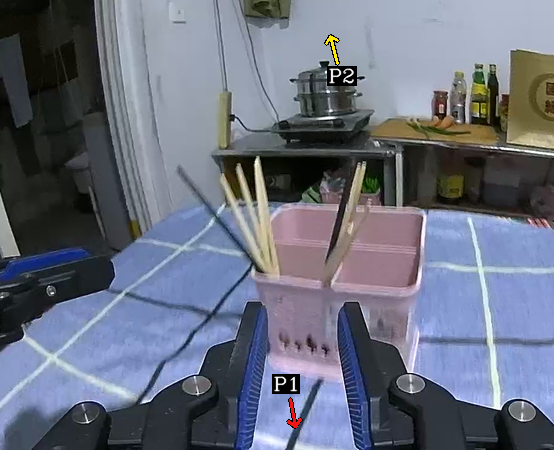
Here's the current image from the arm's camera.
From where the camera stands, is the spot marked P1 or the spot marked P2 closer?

It's the spot marked P1.

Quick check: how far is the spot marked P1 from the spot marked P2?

It's about 5.5 feet.

